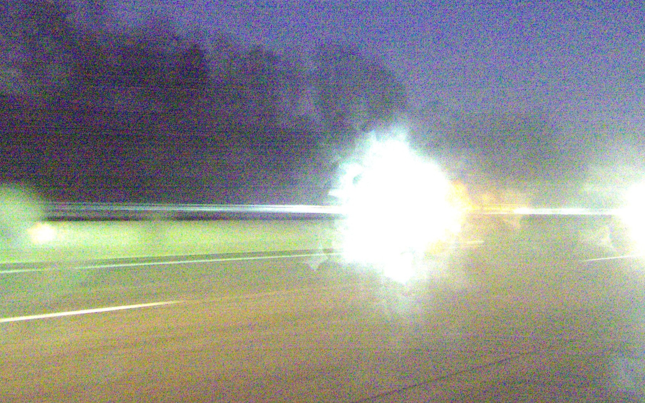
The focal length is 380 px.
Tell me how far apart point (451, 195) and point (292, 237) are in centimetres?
2451

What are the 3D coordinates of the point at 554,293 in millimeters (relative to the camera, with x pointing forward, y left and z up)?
(6434, -4053, -1547)

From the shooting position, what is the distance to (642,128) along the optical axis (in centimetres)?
2568

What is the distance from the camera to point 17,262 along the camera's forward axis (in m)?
8.78

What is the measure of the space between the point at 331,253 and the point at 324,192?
3512cm

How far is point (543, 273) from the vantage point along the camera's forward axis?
821 centimetres

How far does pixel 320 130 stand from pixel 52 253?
5432cm

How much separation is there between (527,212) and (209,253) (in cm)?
1855

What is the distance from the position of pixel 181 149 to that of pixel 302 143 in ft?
56.1

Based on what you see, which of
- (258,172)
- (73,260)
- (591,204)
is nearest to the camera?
(73,260)

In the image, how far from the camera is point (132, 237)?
10076mm

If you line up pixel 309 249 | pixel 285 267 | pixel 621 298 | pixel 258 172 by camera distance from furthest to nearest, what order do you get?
pixel 258 172, pixel 309 249, pixel 285 267, pixel 621 298

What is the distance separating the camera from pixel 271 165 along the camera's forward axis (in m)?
43.1

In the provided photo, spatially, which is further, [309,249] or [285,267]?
[309,249]

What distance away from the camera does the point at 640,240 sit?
85.2 feet

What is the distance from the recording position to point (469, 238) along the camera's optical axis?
16135mm

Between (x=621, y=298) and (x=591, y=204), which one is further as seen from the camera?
(x=591, y=204)

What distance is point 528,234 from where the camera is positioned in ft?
59.4

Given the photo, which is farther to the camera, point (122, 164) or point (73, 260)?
point (122, 164)

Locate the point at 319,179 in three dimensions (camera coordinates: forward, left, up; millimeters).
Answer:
(44963, 377, 2466)

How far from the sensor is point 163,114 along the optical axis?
2000 inches

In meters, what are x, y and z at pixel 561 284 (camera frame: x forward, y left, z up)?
(7.07, -4.58, -1.52)

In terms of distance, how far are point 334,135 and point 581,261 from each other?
5493 cm
